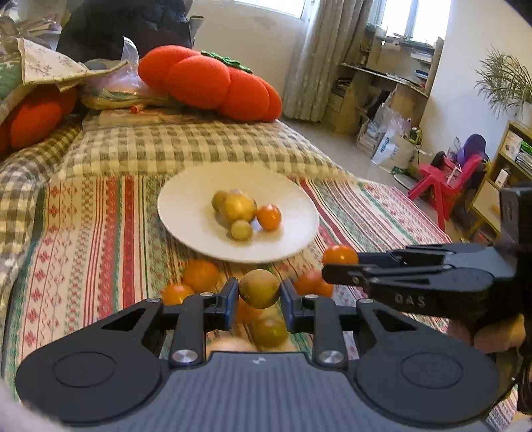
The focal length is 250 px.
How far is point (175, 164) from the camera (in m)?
0.374
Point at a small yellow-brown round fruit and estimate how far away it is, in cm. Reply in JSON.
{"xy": [259, 290], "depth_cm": 14.4}
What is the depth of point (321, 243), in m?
0.366
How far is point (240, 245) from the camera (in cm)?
30.0
